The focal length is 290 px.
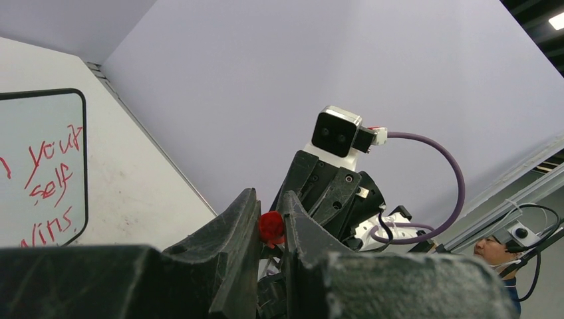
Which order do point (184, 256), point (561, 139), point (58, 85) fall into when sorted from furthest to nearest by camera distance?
point (561, 139)
point (58, 85)
point (184, 256)

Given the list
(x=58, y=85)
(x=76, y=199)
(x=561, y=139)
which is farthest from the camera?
(x=561, y=139)

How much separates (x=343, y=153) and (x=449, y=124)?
1.922 ft

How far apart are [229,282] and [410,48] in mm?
812

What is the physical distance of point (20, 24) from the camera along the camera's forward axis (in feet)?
2.011

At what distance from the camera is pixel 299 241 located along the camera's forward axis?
8.1 cm

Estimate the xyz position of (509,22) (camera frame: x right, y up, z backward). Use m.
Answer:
(0.554, 0.341, -0.688)

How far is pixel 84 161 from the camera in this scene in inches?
15.51

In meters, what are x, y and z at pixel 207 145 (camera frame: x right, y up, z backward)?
(-0.213, 0.051, -0.845)

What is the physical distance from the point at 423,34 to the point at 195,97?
63.3 cm

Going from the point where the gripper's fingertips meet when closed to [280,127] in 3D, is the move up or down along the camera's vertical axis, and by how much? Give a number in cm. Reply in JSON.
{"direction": "up", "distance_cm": 11.5}

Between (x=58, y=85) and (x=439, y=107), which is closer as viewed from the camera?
(x=58, y=85)

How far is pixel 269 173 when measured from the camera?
2.707 ft

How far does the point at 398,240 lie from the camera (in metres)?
0.449

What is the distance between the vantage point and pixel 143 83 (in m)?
0.856

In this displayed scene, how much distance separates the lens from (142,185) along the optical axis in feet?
2.081

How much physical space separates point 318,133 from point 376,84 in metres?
0.535

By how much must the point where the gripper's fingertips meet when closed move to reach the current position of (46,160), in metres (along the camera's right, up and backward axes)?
(-0.264, 0.020, -0.179)

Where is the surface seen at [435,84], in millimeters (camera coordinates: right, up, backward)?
(398, 202, -730)

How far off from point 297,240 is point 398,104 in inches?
29.68

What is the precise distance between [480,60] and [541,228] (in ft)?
1.377

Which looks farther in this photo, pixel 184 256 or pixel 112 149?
pixel 112 149

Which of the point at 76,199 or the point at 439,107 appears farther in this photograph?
the point at 439,107

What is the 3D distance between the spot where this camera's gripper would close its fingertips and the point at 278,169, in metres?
0.669

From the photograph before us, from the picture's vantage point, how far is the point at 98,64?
2.829 ft

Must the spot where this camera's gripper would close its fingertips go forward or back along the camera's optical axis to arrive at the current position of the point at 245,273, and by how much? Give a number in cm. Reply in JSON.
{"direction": "back", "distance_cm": 5.9}

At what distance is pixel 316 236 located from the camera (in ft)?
0.278
